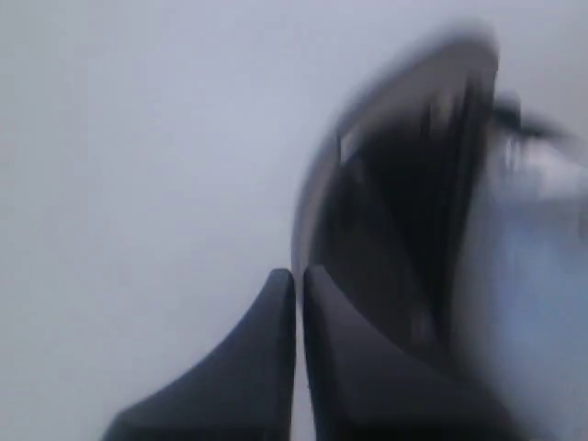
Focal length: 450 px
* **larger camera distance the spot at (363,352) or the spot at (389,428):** the spot at (363,352)
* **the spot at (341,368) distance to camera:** 2.8 inches
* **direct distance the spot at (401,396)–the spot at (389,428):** 0.4 inches
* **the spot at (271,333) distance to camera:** 3.3 inches
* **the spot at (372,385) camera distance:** 2.5 inches
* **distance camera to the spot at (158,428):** 2.0 inches
